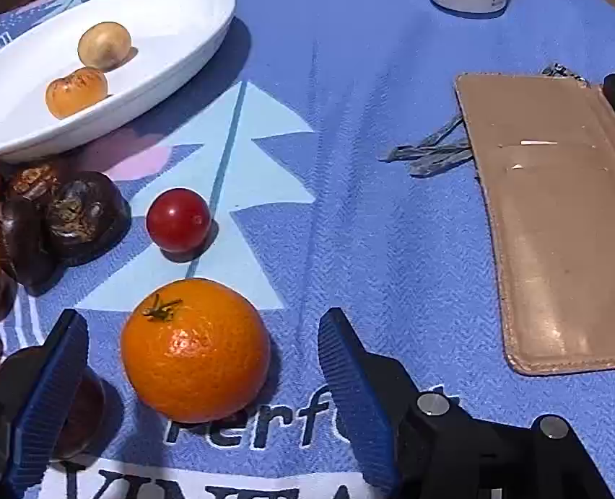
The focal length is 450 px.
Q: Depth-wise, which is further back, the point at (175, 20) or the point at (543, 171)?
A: The point at (175, 20)
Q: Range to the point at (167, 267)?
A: 181 mm
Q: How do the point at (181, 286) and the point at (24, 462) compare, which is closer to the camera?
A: The point at (24, 462)
